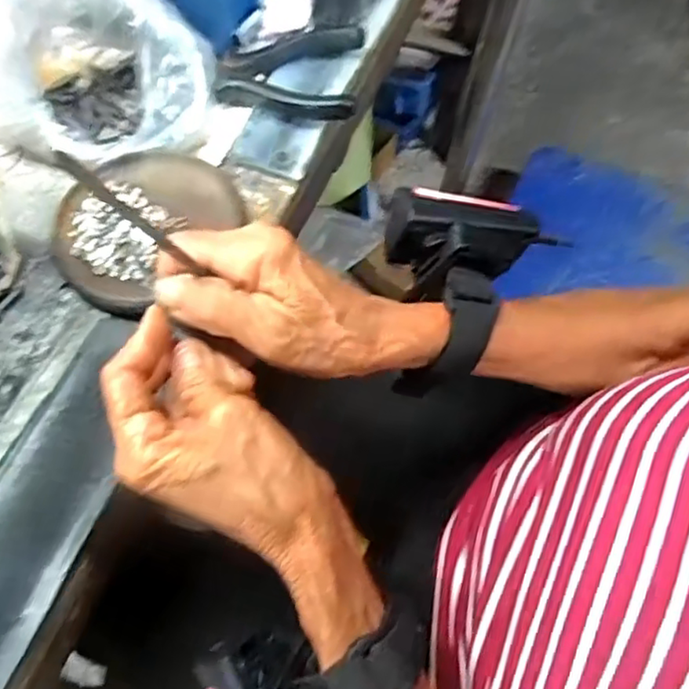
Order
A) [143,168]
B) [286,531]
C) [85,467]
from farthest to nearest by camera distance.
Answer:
[143,168] → [85,467] → [286,531]

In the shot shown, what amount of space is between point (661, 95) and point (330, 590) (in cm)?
156.7

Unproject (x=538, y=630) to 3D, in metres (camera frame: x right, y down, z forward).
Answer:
(0.085, 0.127, 0.274)

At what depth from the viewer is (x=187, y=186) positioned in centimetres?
40.1

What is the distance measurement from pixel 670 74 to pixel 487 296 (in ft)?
4.975

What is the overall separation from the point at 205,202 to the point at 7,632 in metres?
0.273

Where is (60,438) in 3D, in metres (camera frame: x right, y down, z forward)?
(-0.146, 0.047, 0.299)

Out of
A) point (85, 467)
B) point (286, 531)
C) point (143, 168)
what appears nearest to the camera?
point (286, 531)

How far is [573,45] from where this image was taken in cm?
158.0

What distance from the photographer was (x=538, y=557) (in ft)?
0.966

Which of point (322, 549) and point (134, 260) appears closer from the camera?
point (322, 549)

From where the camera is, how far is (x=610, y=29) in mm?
1604

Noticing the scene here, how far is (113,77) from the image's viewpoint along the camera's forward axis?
0.448 metres

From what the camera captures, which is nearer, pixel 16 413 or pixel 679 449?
pixel 679 449

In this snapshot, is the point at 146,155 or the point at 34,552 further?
the point at 146,155

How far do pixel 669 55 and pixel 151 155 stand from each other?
153.5 centimetres

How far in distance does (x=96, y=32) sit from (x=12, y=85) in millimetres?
68

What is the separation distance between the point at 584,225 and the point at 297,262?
0.967 metres

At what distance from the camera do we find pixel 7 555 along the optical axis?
0.860 feet

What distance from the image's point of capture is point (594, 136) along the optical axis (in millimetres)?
1454

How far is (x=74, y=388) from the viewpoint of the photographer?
0.314 meters

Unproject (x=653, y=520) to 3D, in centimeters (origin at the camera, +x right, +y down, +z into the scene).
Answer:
(12.6, 7.5, 27.3)

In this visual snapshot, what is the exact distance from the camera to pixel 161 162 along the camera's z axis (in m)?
0.402
